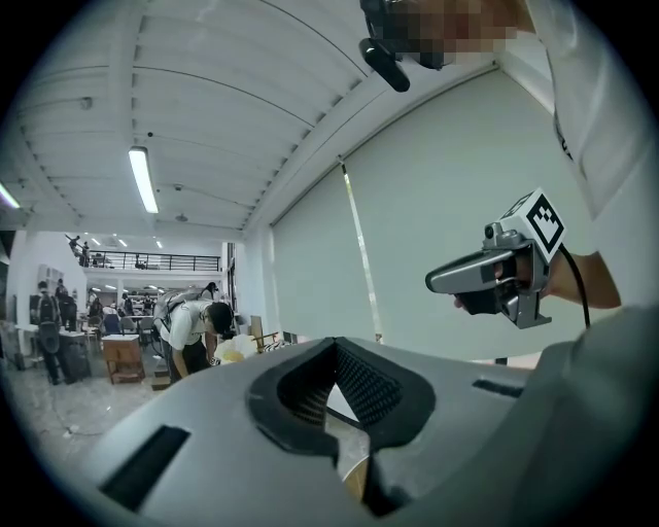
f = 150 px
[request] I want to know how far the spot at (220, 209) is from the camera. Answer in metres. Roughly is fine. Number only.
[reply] 2.4
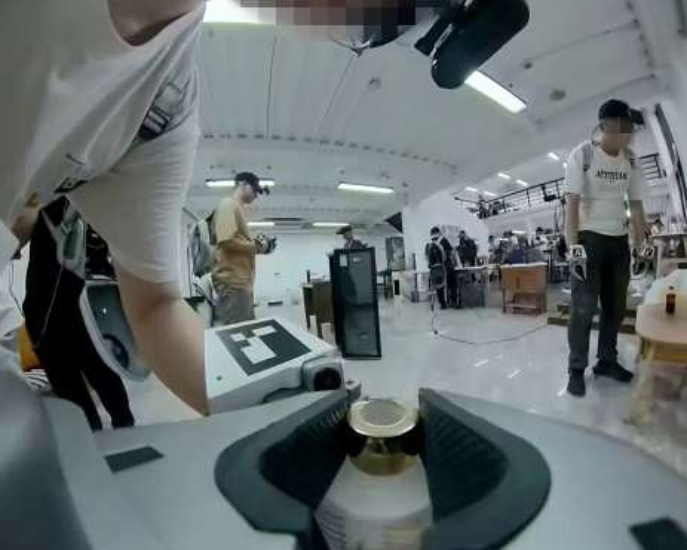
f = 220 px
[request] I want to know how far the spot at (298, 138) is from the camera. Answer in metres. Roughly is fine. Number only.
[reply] 3.1
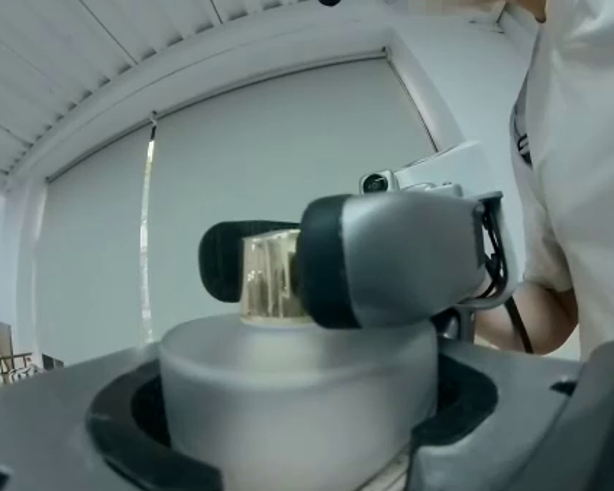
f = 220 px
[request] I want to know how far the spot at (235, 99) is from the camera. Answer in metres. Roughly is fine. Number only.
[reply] 1.2
